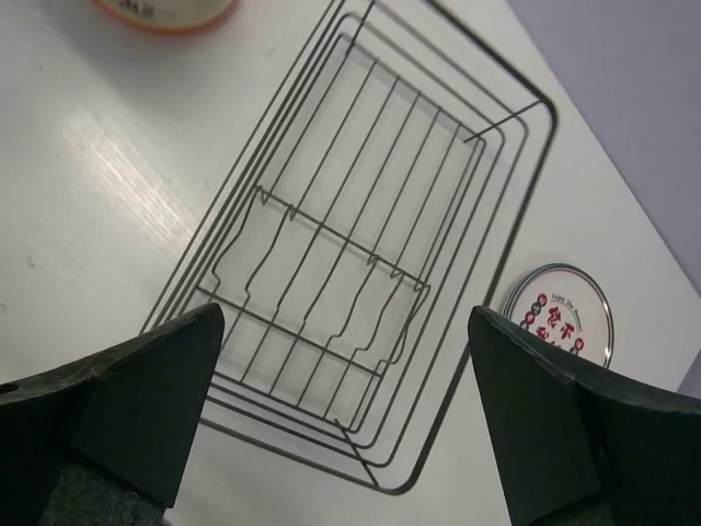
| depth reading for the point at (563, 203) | 581 mm. |
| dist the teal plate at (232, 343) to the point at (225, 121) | Can't see any teal plate. |
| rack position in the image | (330, 230) |
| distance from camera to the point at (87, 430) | 77 mm. |
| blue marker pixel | Not in view. |
